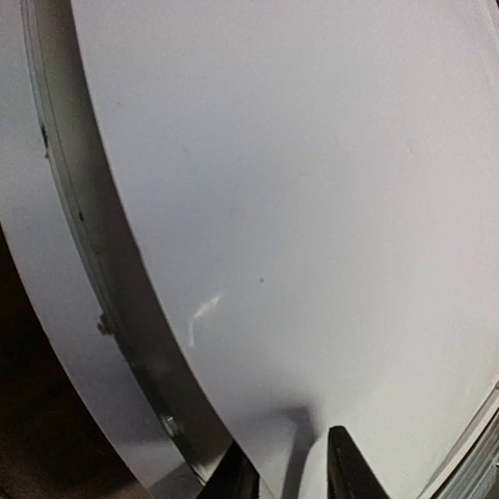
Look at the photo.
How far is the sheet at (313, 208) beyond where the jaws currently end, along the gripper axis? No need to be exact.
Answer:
0.05m.
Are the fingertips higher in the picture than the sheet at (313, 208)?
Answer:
No.
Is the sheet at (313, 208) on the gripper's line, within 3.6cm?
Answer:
No.
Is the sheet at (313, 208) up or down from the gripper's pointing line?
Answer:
Up.
